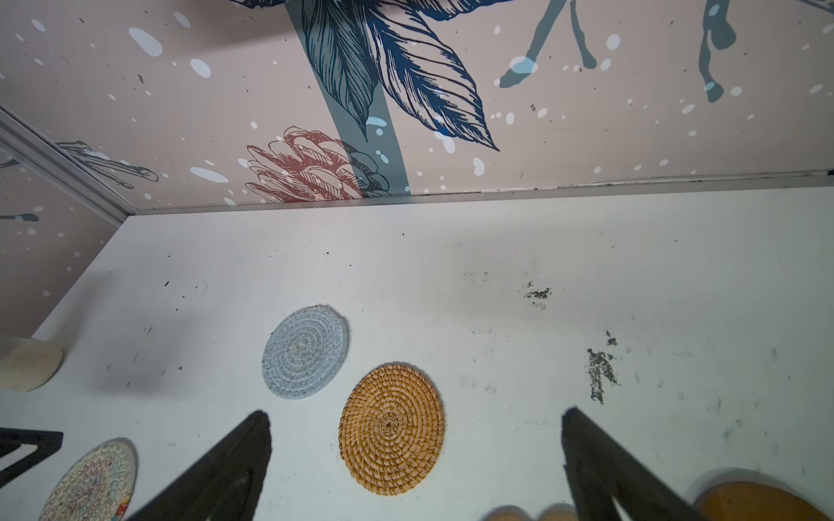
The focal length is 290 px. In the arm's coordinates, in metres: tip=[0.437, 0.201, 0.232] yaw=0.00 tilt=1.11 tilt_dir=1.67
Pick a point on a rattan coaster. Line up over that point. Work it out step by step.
Rattan coaster: pixel (392, 429)
Going straight down, the gripper lands at: (458, 467)
Gap right in the picture ~ -0.063 m
Gap up in the picture ~ 0.029 m
Picture right, in the arm's axes = (cos(yaw), sin(yaw)) = (cos(0.00), sin(0.00)) = (1.000, 0.000)
Picture up, in the arm's axes = (-sin(yaw), cos(yaw)) = (0.000, 1.000)
Move = gap right * picture right + gap up * picture up = -0.063 * (1.000, 0.000) + 0.029 * (0.000, 1.000) = (-0.063, 0.029) m
Goal = tip + move = (0.437, 0.201) + (-0.063, 0.029) = (0.374, 0.230) m
Length of the move = sqrt((-0.063)**2 + 0.029**2) = 0.069 m
Lined up to begin with (within 0.02 m)? 0.069 >= 0.02, so no
